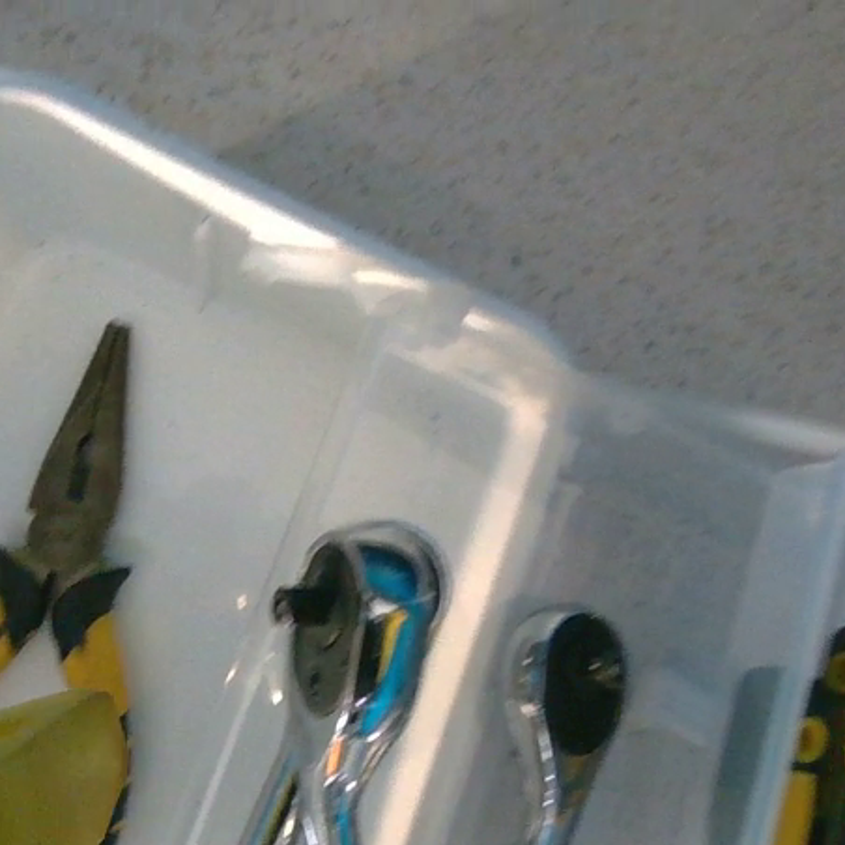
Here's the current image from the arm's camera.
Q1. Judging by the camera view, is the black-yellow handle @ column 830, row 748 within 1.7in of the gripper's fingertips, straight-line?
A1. no

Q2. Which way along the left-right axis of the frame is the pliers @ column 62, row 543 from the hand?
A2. left

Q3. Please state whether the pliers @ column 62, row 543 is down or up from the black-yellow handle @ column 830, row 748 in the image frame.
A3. up

